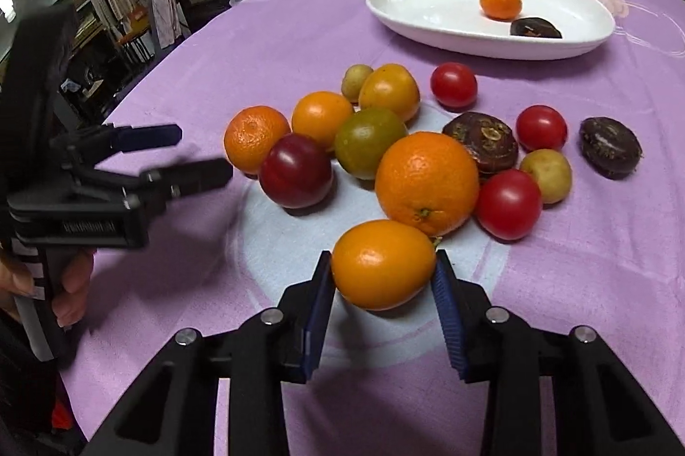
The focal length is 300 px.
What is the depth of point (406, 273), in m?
0.098
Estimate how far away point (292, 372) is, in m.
0.061
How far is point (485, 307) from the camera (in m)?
0.080
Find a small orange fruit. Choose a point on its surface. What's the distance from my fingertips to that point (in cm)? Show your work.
Where the fingertips would meet: pixel (388, 266), depth ≈ 12.9 cm
Small orange fruit: pixel (384, 263), depth ≈ 9.8 cm
Forward = object depth - fingertip depth = 9.8 - 12.9 = -3.1 cm
Right of the fingertips ≈ -0.2 cm
Down from the fingertips ≈ -1.0 cm
Distance = sqrt(forward^2 + right^2 + down^2) = sqrt((-3.1)^2 + (-0.2)^2 + (-1.0)^2) = 3.3 cm
